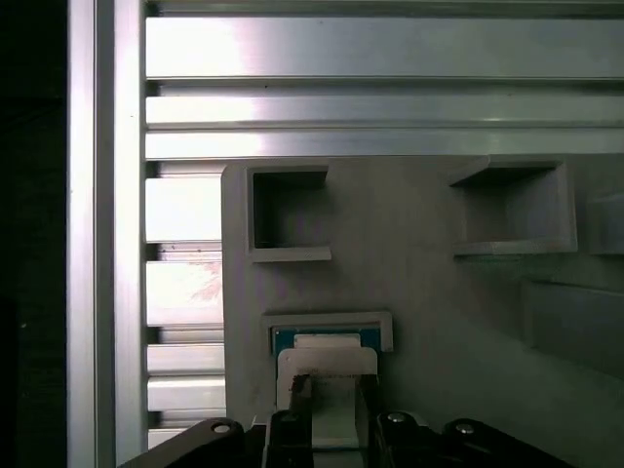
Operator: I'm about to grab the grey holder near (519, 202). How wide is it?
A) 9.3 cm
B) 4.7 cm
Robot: B) 4.7 cm
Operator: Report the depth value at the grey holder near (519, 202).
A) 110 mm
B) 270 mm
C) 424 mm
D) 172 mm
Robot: D) 172 mm
